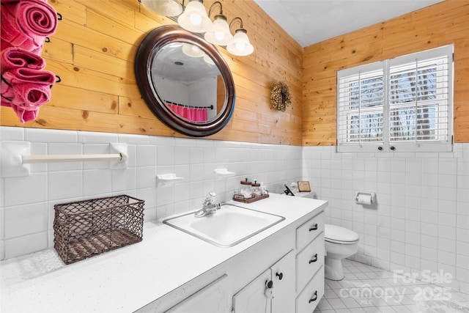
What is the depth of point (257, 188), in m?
1.775
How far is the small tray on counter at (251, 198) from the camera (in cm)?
168.4
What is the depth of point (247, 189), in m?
1.743
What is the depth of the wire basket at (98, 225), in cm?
90.9
